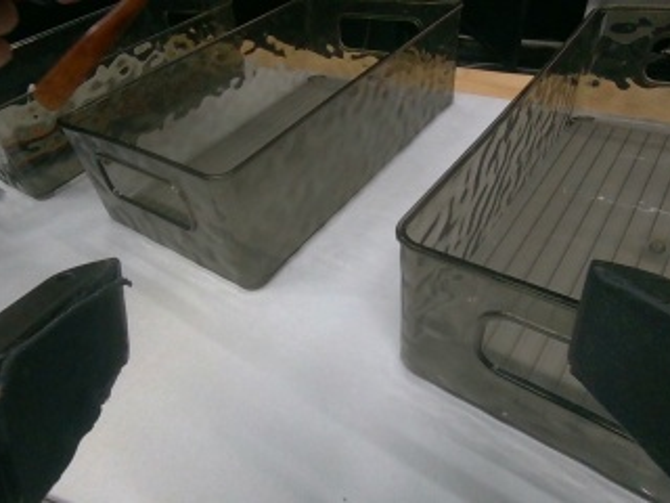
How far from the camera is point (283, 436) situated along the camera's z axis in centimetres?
18.8

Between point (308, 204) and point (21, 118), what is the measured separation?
0.23 meters

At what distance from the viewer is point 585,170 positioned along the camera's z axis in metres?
0.30

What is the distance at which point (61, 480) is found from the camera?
181 mm

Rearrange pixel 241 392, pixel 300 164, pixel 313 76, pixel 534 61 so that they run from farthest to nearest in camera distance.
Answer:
pixel 534 61
pixel 313 76
pixel 300 164
pixel 241 392

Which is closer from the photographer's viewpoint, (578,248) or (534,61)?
(578,248)

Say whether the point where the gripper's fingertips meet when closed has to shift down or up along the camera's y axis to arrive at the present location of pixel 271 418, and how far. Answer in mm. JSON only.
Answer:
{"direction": "down", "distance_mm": 65}

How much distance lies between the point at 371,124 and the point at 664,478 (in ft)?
0.72

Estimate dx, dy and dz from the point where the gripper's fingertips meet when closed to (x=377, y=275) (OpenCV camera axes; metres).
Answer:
(0.023, 0.007, 0.139)

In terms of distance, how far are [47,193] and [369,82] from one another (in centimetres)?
26.6

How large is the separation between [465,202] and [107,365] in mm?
167

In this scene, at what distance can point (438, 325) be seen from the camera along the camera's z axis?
169 mm

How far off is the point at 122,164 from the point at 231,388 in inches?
5.46

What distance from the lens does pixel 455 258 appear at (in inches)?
5.76

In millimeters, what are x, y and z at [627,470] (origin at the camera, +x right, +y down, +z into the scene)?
(95, 71, 155)

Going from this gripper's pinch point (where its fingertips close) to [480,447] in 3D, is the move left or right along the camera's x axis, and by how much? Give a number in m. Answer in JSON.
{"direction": "right", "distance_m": 0.055}

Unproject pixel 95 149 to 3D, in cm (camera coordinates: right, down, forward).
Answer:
(-14.0, -6.0, 25.6)

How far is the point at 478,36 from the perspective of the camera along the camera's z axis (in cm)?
173.7

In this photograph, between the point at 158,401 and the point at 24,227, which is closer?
the point at 158,401

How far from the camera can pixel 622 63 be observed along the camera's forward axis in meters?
0.32

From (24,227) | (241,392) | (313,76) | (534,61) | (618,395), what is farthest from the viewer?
(534,61)

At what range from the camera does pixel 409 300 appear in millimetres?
171

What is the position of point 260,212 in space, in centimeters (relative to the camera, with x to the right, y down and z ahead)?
(-3.8, -2.0, 22.8)

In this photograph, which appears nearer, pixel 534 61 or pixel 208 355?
pixel 208 355

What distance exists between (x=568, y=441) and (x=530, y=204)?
15.1 cm

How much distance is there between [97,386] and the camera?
0.238 ft

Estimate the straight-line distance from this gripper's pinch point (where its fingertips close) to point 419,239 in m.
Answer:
0.07
